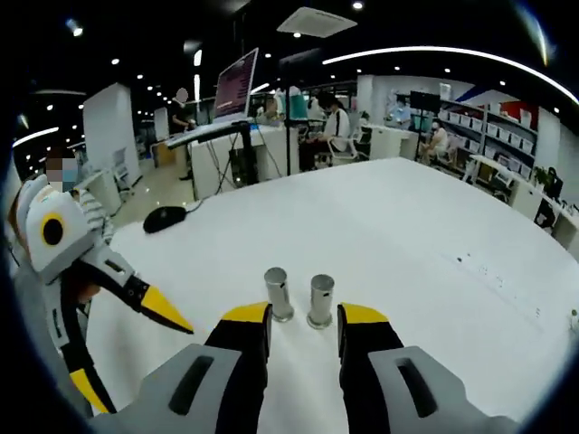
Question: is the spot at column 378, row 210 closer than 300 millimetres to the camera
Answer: No

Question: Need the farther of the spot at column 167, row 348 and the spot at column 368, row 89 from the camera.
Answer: The spot at column 368, row 89

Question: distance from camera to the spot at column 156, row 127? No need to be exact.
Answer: 3653 millimetres

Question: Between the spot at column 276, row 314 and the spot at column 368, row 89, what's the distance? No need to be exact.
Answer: 6510 millimetres

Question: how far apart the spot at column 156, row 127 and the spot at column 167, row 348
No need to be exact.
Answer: 5744 millimetres

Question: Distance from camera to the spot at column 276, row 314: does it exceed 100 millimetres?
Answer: Yes

